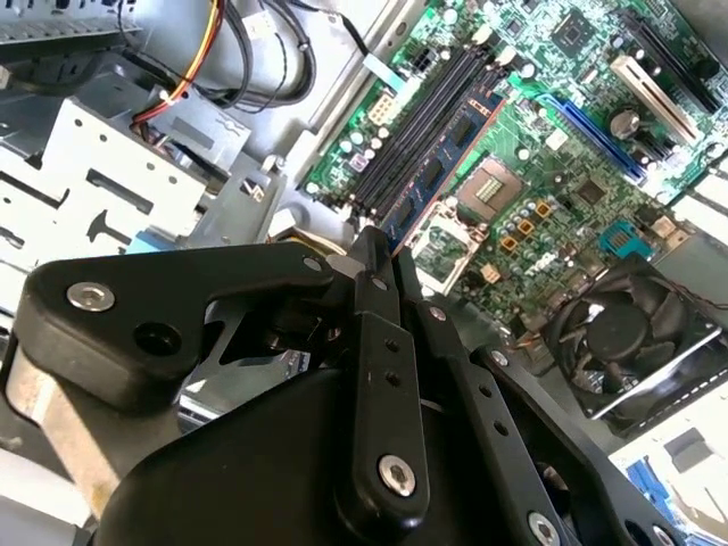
[INFO] proximity winner the spot at pixel 394,305 vs the spot at pixel 344,510: the spot at pixel 344,510
[INFO] the spot at pixel 582,211 depth from viewpoint: 361 millimetres
[INFO] direct distance the spot at pixel 344,510–the spot at pixel 366,411: 15 millimetres
[INFO] the spot at pixel 232,292 depth from viewpoint: 87 millimetres
[INFO] the spot at pixel 197,303 camera range: 79 millimetres
